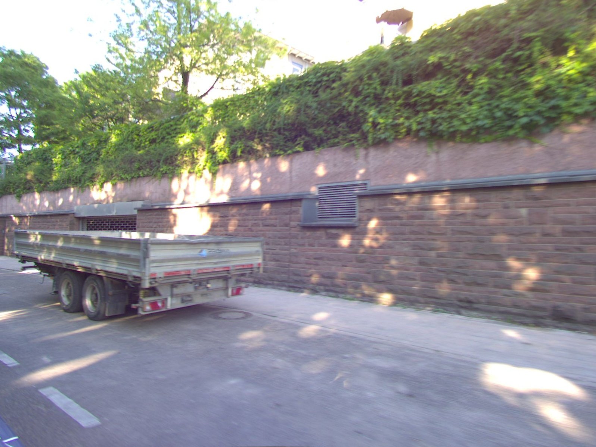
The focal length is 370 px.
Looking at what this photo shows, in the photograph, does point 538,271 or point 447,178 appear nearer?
point 538,271

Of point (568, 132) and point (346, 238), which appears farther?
point (346, 238)

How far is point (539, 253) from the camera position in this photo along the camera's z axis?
637 centimetres

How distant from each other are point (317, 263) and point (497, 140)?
445 centimetres

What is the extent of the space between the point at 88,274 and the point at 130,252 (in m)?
2.61

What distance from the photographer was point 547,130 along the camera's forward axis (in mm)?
6937

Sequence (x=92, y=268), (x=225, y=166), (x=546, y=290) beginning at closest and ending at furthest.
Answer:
(x=92, y=268), (x=546, y=290), (x=225, y=166)

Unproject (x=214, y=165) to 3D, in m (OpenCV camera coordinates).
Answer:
(-2.75, -1.84, 12.02)

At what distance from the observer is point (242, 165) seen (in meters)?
11.4

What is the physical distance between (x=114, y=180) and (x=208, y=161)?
602cm

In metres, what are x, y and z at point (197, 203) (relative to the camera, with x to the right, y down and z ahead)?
(-3.16, -0.61, 11.51)

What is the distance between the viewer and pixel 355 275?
327 inches

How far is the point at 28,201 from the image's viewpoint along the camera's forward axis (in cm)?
2040

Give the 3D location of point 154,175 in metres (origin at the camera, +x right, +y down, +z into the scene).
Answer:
(-5.58, -1.81, 14.10)

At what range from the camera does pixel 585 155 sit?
6.60 meters

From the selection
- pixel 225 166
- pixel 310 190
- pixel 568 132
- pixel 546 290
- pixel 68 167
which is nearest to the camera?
pixel 546 290

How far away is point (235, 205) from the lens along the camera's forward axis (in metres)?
10.7

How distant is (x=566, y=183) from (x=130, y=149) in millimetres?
14687

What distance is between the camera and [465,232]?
7.06 meters

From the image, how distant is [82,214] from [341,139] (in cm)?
1289

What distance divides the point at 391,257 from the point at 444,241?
3.58 ft

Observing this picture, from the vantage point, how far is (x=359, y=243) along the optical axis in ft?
27.2
